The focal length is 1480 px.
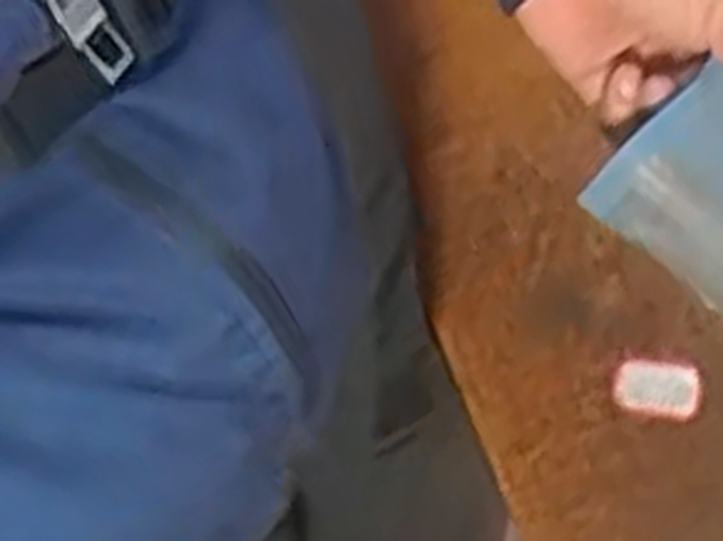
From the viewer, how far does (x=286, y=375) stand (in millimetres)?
481

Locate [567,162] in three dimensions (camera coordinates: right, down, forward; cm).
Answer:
(9.6, -5.1, 69.4)

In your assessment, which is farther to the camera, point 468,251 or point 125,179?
point 468,251

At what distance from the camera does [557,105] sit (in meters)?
0.71

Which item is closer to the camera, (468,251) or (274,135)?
(274,135)

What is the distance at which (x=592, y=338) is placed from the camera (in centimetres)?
65.2

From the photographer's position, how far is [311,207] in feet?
1.55

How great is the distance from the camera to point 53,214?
0.43m

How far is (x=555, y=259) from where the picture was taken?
2.207 feet

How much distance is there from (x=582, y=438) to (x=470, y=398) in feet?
0.17

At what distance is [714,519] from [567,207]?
0.16 metres

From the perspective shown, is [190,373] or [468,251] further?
[468,251]

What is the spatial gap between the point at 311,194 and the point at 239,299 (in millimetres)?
41

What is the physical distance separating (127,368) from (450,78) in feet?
1.07

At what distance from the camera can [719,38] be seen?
504mm

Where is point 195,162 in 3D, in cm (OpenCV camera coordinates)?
(-4.6, -3.1, 44.6)

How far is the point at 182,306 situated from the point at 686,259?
165 millimetres

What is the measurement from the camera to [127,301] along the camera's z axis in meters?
0.43

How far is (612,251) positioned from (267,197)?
25.1cm

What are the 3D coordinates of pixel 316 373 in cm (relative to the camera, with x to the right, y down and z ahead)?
(-1.4, 3.4, 49.4)

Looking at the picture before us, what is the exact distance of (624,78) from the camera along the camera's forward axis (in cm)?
53.5
